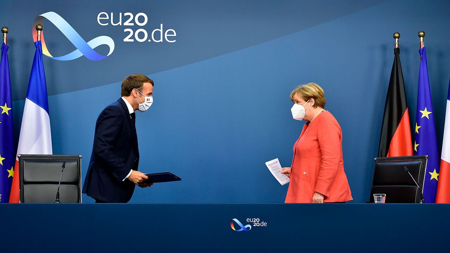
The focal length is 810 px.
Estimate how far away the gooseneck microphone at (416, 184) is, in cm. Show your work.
Opposite edges: (406, 166), (423, 203)
Physical span across the line of sight ≈ 25.7 cm
Span in the image = √((423 - 406)² + (203 - 166)²) = 41 px
Depth = focal length × physical span / span in the image = 810 × 25.7 / 41 = 507.7 cm
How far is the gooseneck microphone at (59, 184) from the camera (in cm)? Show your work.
Opposite edges: (63, 161), (57, 203)
Physical span across the line of sight ≈ 24.5 cm
Span in the image = √((63 - 57)² + (203 - 161)²) = 42 px
Depth = focal length × physical span / span in the image = 810 × 24.5 / 42 = 472.5 cm
